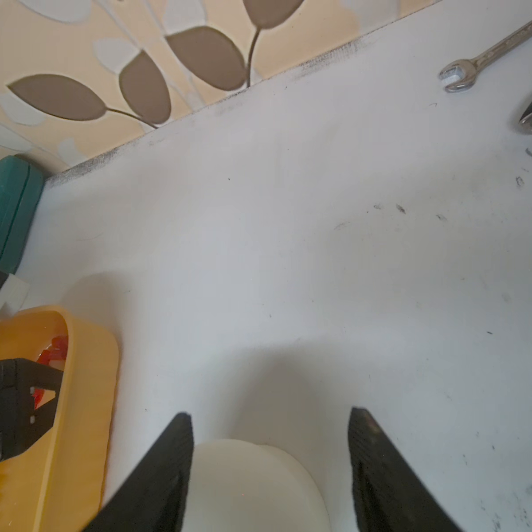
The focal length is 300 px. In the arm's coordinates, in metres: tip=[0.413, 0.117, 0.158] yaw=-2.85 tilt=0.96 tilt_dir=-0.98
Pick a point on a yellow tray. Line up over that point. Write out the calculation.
Yellow tray: pixel (47, 497)
Spot straight below the gripper: (347, 418)
Offset right in the picture ≈ -0.217 m
Offset up in the picture ≈ -0.052 m
Picture right, in the arm's axes = (cos(yaw), sin(yaw)) = (cos(-2.85), sin(-2.85)) = (-0.958, -0.287)
Picture up, in the arm's axes = (-sin(yaw), cos(yaw)) = (0.287, -0.958)
Move = offset right × picture right + offset up × picture up = -0.217 × (-0.958, -0.287) + (-0.052) × (0.287, -0.958) = (0.193, 0.112) m
Goal = tip + move = (0.413, 0.117) + (0.193, 0.112) = (0.606, 0.229) m
Length of the move = √(0.193² + 0.112²) = 0.223 m
Lined up already (within 0.02 m)? 0.223 ≥ 0.02, so no
